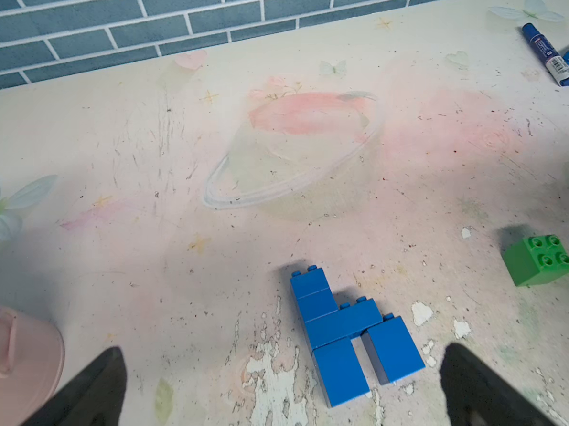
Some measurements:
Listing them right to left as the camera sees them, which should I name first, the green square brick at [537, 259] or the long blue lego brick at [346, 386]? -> the green square brick
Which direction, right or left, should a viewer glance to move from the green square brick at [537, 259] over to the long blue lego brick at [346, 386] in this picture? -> left
